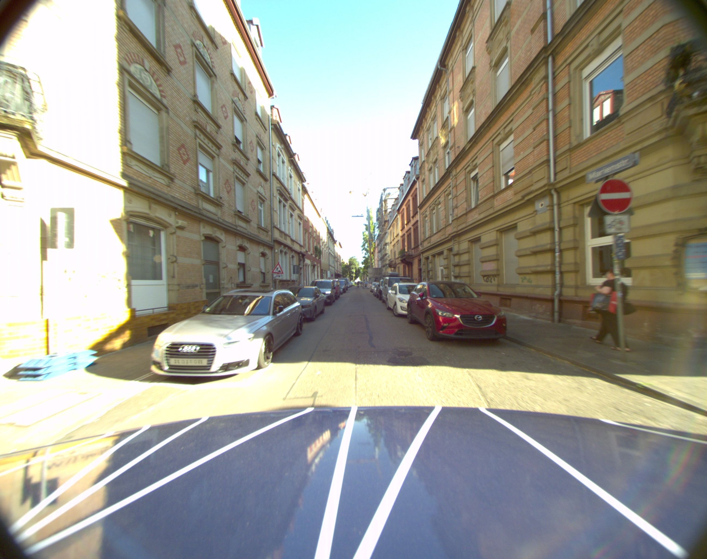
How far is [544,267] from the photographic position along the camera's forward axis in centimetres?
803

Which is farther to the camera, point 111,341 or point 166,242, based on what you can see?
point 166,242

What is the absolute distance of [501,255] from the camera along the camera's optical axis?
10.8 metres

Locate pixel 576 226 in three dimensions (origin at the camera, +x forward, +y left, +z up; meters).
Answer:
(7.05, -6.29, 1.57)

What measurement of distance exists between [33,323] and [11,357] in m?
0.59

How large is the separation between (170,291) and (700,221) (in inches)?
493

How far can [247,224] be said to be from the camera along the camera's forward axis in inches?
511

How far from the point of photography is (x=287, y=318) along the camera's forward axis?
631 cm

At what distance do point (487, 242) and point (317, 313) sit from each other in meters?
8.51

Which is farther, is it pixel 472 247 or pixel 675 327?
pixel 472 247

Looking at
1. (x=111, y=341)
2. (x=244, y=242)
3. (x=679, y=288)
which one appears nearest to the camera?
(x=679, y=288)

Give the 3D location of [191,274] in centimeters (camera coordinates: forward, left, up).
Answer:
(861, 568, 28)

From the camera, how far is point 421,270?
2511 cm

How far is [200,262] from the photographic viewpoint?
9135mm

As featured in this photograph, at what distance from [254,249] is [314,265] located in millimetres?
19009

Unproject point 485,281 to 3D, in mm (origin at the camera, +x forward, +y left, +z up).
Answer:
(11979, -6280, 38)

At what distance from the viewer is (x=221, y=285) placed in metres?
10.5

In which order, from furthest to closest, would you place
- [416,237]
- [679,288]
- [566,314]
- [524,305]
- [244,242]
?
[416,237] > [244,242] > [524,305] > [566,314] > [679,288]

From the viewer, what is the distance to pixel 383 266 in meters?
54.7

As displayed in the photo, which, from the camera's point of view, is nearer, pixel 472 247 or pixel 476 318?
pixel 476 318

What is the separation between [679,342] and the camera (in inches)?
188

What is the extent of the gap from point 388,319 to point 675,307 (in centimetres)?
741

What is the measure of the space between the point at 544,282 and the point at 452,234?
7605mm
